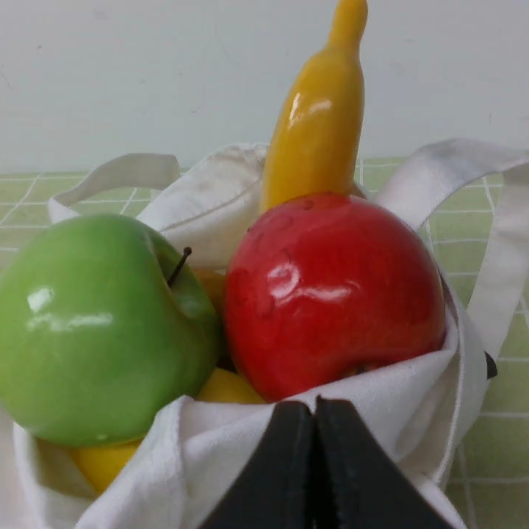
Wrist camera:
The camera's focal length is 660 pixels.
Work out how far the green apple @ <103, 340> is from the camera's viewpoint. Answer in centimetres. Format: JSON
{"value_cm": 20.9}
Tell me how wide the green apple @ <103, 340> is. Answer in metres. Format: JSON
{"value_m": 0.076}
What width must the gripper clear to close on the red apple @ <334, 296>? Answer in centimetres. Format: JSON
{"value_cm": 7.3}
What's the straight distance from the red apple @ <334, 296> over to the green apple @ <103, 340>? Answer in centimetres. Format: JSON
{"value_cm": 7.4}
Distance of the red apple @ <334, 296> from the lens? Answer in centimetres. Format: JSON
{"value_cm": 20.6}
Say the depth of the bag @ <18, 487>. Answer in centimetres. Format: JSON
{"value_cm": 22.5}
